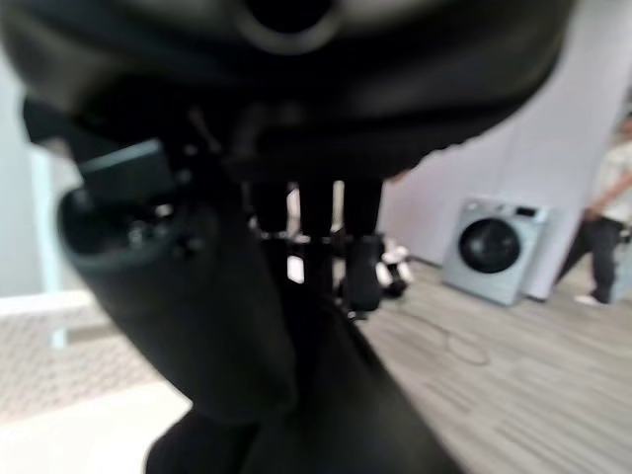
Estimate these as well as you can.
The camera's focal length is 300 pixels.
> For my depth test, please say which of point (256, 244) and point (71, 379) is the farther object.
Point (71, 379)
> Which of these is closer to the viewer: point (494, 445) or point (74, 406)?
Point (74, 406)
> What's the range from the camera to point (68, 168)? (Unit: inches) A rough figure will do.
11 inches
